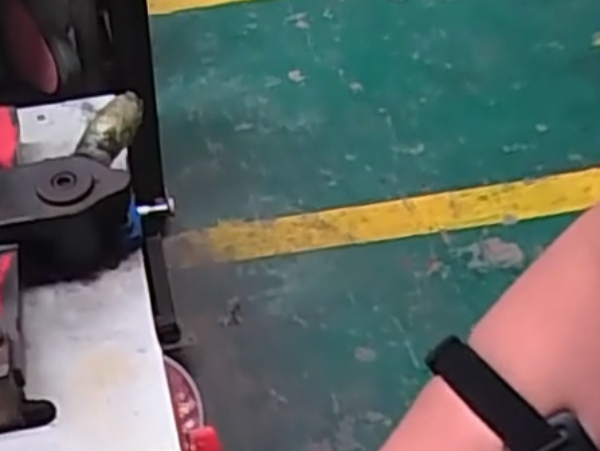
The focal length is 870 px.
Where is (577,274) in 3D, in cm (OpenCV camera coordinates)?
(12.6, 2.0, 44.2)

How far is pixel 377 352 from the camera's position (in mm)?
1731

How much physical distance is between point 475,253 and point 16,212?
4.648 feet

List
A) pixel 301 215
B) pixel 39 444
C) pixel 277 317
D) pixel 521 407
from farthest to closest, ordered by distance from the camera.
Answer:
pixel 301 215
pixel 277 317
pixel 39 444
pixel 521 407

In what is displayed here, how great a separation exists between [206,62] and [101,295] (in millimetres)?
1878

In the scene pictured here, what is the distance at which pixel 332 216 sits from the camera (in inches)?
77.96

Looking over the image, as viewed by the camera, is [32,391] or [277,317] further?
[277,317]

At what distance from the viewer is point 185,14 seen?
266.7 centimetres

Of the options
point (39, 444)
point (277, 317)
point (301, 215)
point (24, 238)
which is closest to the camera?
point (39, 444)

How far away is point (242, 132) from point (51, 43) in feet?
4.47

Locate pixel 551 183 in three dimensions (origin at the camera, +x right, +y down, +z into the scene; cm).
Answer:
(54.0, -10.2, 204.3)

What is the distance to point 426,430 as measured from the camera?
1.442ft

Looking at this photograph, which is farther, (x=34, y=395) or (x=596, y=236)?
(x=34, y=395)

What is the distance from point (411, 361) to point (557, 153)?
2.307 feet

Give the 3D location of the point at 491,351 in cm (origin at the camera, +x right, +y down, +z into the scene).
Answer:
(8.8, 5.7, 44.8)

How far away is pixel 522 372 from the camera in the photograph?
437 mm

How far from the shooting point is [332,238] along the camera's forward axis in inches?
76.47

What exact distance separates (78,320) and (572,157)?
168.8cm

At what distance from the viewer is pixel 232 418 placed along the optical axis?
1.58 m

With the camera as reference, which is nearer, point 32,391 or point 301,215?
point 32,391

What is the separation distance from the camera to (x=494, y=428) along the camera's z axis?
1.407 ft

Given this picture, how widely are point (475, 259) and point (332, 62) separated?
0.76 metres

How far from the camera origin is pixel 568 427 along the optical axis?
1.395 ft
